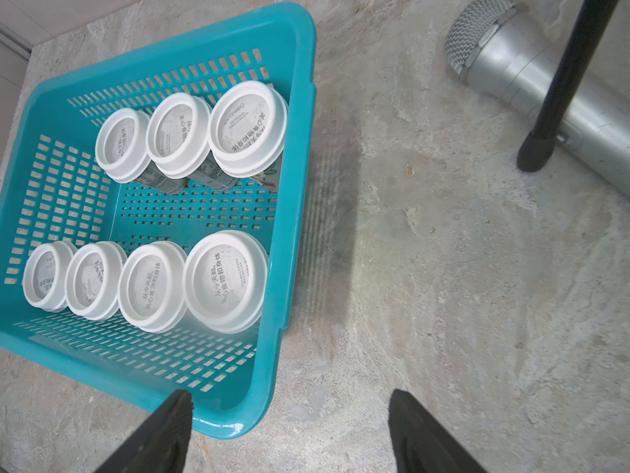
Q1. Measured from the camera, is the point at (531,255) farther than the point at (259,378)? Answer yes or no.
A1. yes

Q2. which one closer to camera, the point at (122,436) or the point at (300,175)?
A2. the point at (300,175)

Q3. Of the point at (12,96) and the point at (597,326), which one is farther from the camera?
A3. the point at (12,96)

